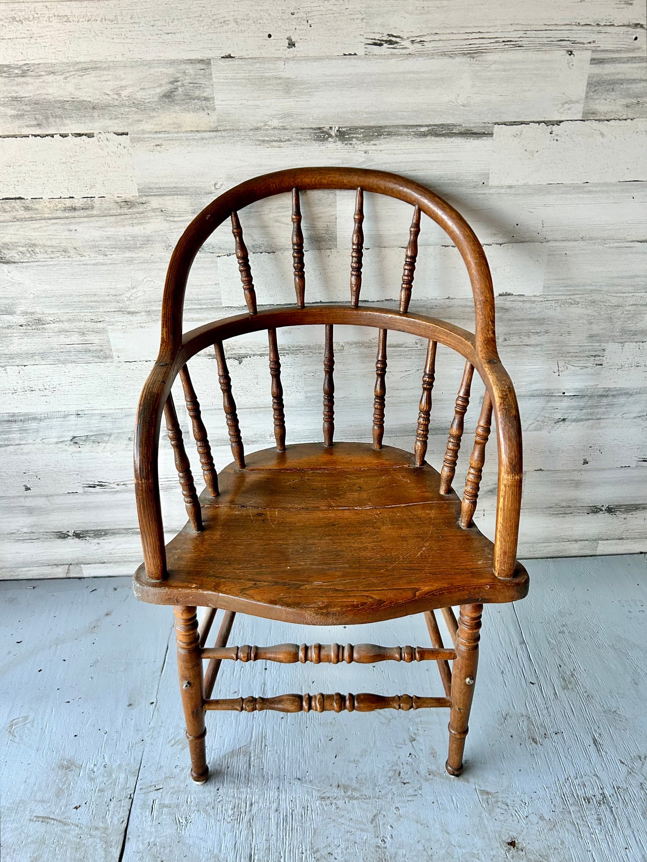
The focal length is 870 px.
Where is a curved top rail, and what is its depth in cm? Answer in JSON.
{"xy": [328, 183], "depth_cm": 136.2}
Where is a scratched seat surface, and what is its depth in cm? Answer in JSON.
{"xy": [329, 542], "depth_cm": 125.5}
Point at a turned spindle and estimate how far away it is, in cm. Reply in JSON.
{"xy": [328, 652], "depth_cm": 123.8}
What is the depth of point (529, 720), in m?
1.45
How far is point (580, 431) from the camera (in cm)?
166.0
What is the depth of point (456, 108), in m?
1.36
